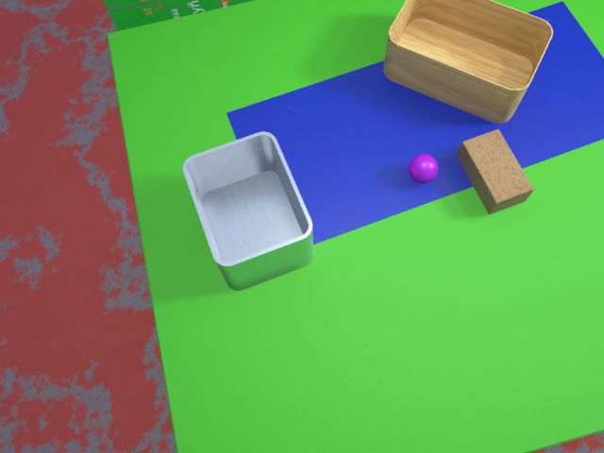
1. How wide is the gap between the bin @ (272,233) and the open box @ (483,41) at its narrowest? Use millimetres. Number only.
224
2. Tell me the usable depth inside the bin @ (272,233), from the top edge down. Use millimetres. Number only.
95
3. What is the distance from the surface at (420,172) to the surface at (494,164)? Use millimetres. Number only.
98
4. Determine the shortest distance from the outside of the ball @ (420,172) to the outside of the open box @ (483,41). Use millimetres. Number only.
106
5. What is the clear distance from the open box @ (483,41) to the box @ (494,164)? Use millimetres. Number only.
35
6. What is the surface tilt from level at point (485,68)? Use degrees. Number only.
0
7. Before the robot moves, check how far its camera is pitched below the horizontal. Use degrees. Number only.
68
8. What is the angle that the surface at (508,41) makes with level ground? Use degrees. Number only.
90
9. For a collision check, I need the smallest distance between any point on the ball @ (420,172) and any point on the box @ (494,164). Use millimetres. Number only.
40
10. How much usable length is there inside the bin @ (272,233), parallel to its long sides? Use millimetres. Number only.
145
